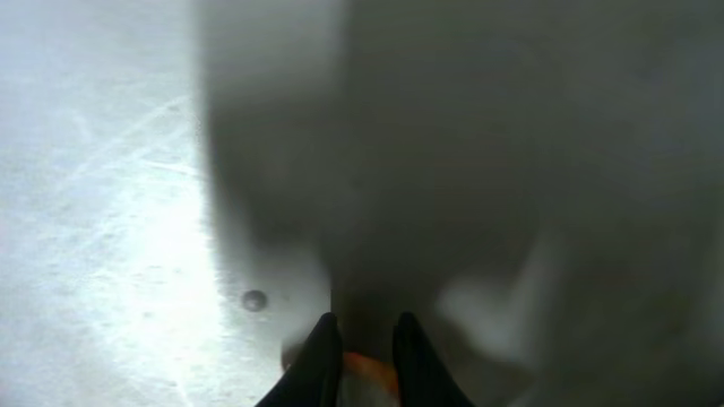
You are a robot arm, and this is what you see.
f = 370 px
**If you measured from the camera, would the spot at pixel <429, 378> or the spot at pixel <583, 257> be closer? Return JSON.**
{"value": "spot at pixel <429, 378>"}

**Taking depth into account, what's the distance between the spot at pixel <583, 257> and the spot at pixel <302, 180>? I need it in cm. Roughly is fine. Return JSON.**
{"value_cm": 8}

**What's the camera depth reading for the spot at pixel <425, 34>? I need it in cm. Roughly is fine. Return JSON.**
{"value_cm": 8}

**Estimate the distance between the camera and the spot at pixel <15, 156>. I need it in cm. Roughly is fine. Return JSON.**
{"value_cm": 8}

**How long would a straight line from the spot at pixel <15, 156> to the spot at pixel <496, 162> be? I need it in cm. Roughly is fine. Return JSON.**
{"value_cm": 11}

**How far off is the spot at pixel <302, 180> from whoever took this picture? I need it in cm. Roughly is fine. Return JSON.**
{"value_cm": 9}

